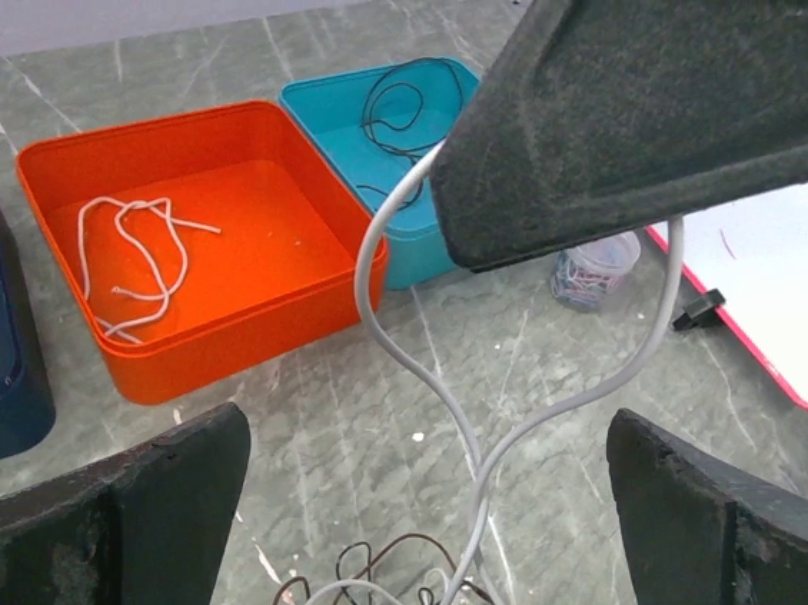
The distance from the fingertips to the orange bin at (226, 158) is 415 millimetres.
